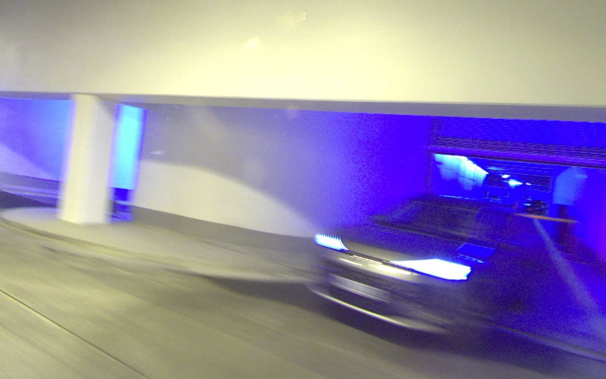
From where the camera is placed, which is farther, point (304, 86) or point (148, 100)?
point (148, 100)

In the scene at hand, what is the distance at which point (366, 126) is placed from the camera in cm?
829

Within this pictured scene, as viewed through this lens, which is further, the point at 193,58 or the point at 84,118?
the point at 84,118

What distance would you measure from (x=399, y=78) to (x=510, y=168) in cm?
2937

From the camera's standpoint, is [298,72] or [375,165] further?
[375,165]

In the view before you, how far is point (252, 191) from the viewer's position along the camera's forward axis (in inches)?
310

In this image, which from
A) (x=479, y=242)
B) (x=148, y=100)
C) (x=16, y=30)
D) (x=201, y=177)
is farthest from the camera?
(x=16, y=30)

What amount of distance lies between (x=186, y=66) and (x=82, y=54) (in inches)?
108

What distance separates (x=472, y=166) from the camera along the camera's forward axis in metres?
23.1

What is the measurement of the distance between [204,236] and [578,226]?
13.6 meters

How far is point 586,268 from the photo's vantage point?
1075cm

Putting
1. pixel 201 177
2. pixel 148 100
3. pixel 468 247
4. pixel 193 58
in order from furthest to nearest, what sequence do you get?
pixel 201 177 > pixel 148 100 > pixel 193 58 > pixel 468 247

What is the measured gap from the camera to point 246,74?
5692 millimetres

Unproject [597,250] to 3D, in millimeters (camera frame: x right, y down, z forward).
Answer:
(7872, 1565, 11367)

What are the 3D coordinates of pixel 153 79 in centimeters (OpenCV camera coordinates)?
(-236, -167, 664)

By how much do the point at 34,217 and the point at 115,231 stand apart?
5.48ft

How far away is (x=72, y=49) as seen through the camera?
307 inches

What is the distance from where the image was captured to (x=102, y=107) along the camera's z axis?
7739mm

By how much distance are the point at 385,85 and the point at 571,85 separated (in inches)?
69.0

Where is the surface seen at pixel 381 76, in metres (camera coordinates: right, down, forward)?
(0.88, -1.23, 4.73)

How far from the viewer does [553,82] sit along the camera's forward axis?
389cm

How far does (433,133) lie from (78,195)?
28.6 ft

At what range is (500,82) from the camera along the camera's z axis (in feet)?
13.5
